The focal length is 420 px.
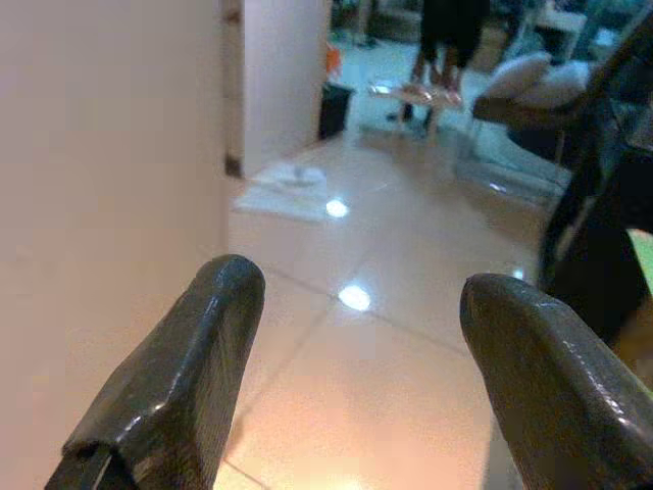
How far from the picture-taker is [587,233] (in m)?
1.012

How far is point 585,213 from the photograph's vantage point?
1019 mm

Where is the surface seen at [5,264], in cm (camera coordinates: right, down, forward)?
(-21.8, 1.3, 27.8)

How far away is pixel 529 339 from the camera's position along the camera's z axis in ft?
0.241

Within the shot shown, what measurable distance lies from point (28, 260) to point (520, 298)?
328 millimetres

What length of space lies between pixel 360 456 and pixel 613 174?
2.716 ft

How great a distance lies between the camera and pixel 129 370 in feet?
0.205

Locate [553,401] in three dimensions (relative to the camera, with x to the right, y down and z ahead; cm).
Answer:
(3.6, 2.5, 6.6)

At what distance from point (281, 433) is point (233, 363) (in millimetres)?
855

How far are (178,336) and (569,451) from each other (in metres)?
0.063

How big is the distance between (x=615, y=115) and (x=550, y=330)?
1349mm

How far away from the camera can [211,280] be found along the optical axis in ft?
0.273

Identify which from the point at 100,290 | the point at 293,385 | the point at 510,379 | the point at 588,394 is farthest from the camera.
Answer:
the point at 293,385

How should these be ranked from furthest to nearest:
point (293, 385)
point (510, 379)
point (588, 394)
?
point (293, 385) → point (510, 379) → point (588, 394)

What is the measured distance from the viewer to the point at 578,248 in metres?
1.042

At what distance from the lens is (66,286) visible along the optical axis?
0.328 meters

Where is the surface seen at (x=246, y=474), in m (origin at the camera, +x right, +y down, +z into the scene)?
(-0.158, 0.434, 0.786)

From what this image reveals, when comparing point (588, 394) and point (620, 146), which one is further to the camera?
point (620, 146)

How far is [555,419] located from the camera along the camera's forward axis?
6.5cm

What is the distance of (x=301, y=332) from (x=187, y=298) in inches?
39.64

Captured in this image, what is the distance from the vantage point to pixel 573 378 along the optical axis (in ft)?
0.204

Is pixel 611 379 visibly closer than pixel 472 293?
Yes
